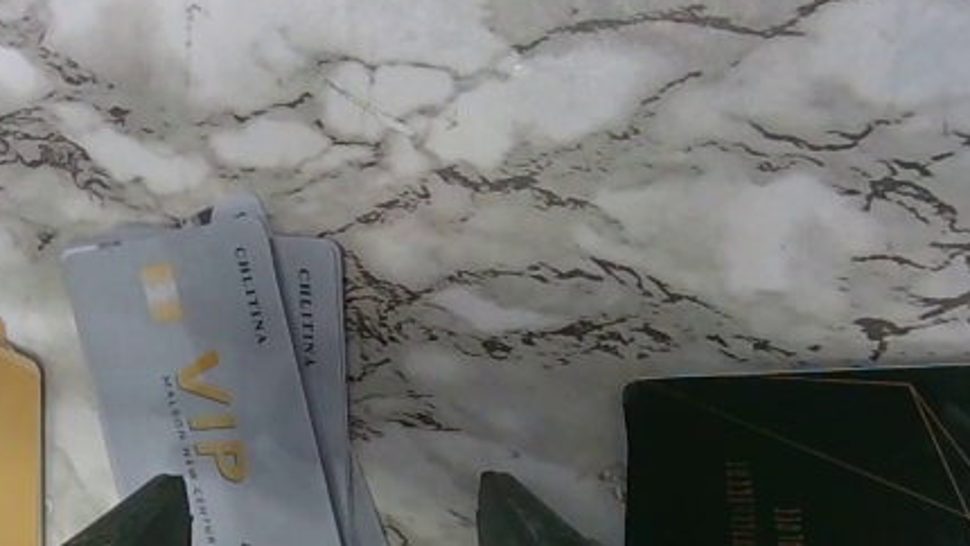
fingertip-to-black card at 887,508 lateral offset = 3.0 in to the right
